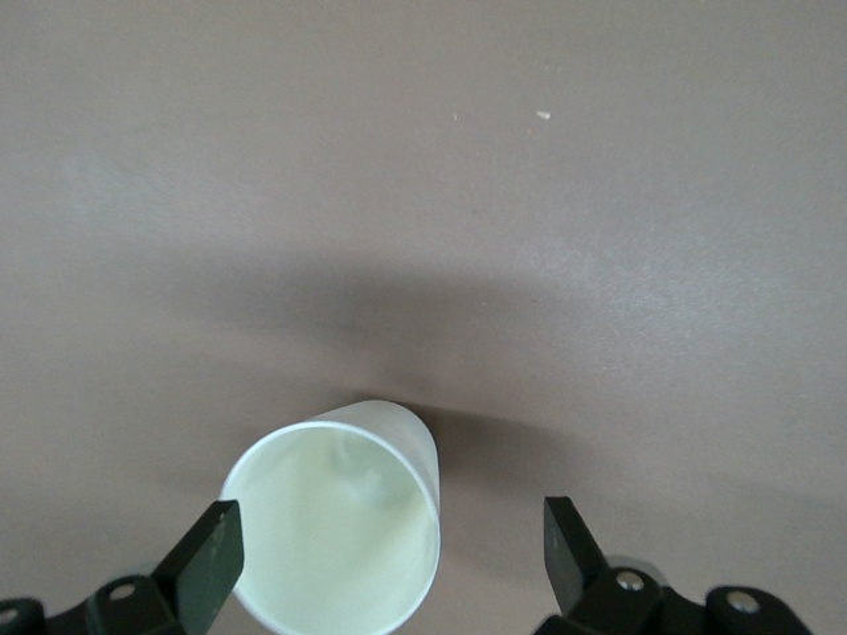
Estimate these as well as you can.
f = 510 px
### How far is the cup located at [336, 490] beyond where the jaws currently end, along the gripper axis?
I'd say 7.1 centimeters.

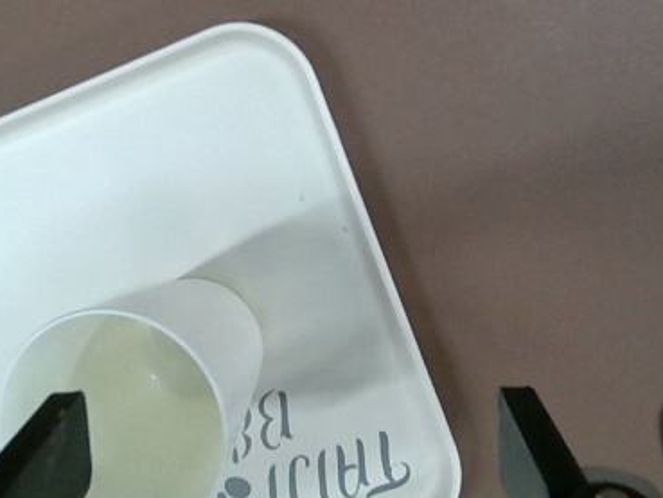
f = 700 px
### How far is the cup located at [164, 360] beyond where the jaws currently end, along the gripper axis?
I'd say 12.8 centimeters.

